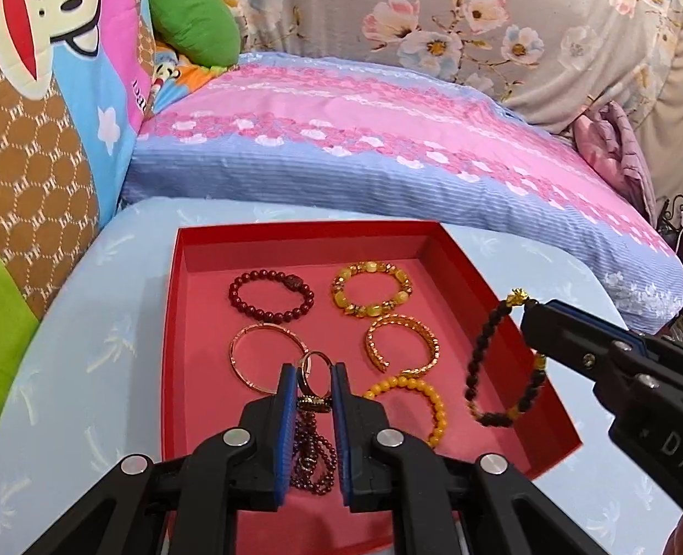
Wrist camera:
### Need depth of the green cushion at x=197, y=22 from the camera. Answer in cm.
Approximately 57.1 centimeters.

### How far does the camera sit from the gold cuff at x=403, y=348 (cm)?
Approximately 25.8 centimeters.

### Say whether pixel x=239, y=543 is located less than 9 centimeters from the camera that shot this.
No.

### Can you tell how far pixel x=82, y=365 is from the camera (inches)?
Approximately 7.4 inches.

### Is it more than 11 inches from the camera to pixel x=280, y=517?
No.

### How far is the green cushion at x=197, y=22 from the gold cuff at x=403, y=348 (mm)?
Approximately 817 millimeters.

